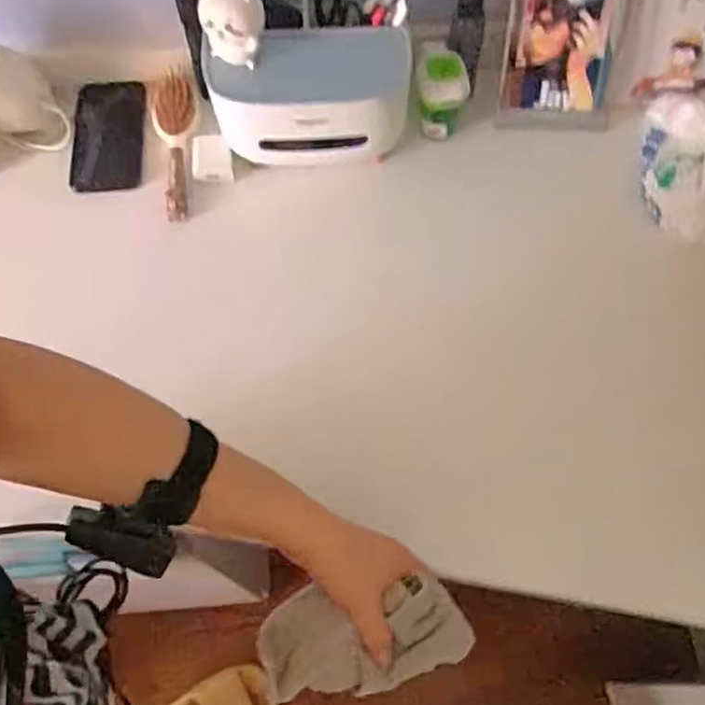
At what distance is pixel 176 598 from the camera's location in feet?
3.85

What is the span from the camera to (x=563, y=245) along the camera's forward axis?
83.5cm

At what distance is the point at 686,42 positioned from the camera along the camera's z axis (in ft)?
2.50

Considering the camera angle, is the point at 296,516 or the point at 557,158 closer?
the point at 296,516

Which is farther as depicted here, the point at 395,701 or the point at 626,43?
the point at 395,701

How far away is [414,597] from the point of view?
0.50 metres

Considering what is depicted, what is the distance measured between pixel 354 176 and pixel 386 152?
0.05 metres

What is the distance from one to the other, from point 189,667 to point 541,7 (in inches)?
44.91

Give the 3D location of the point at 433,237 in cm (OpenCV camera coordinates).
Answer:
(9.9, -13.7, 85.5)

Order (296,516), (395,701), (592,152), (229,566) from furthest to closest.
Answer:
1. (395,701)
2. (229,566)
3. (592,152)
4. (296,516)

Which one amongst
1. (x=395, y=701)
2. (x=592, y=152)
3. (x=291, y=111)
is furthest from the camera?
(x=395, y=701)

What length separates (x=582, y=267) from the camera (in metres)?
0.84

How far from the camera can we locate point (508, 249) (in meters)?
0.85

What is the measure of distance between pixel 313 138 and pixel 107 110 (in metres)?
0.28

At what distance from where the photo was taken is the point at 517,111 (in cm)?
81.8

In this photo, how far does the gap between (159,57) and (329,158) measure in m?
0.24

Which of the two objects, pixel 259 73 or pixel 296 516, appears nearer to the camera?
pixel 296 516

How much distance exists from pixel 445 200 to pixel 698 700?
36.63 inches

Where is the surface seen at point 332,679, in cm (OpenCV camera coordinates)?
(-1.4, 23.8, 51.7)

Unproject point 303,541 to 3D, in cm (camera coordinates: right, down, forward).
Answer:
(-3.3, 13.0, 49.0)

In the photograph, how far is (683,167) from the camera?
73.5cm

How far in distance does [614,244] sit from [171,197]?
0.50m

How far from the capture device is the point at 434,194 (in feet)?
2.72
